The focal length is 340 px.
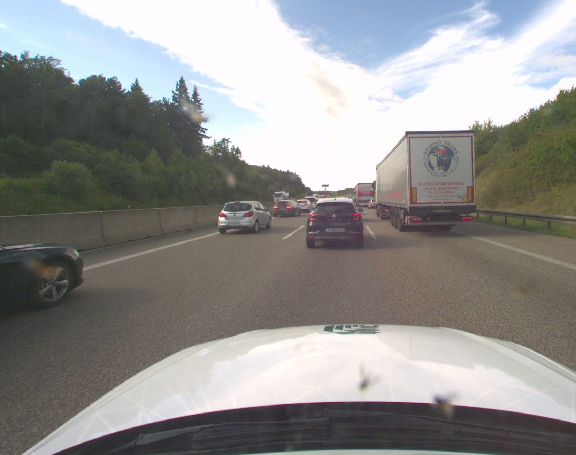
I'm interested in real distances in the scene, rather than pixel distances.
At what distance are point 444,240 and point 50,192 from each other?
140ft

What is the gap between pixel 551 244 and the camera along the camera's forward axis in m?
9.22

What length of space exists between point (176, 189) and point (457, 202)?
57816 millimetres

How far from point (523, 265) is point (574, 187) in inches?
711

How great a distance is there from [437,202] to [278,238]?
20.4 ft

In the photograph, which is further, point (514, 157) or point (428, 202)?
point (514, 157)

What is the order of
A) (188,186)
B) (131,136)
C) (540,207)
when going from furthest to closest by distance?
(131,136)
(188,186)
(540,207)

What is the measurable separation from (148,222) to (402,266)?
11.5 meters

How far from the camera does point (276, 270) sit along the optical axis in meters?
7.52

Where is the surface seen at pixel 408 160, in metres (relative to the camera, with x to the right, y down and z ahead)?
(4.49, -2.43, 11.85)

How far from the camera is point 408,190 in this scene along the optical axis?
469 inches

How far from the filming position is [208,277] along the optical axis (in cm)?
721

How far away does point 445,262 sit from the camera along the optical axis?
24.4 ft

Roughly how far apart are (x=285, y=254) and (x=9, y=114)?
8201 centimetres

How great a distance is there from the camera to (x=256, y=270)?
299 inches

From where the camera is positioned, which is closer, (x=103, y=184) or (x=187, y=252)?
(x=187, y=252)

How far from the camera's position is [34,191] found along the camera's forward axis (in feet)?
129

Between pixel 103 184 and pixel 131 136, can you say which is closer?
pixel 103 184

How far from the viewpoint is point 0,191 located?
3616 cm

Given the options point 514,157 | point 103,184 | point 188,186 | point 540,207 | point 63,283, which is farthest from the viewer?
point 188,186

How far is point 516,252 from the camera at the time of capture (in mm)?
8384

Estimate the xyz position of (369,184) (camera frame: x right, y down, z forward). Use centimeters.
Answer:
(1336, -681, 5304)

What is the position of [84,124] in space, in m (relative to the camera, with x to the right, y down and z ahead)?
(-43.92, -22.73, 81.78)
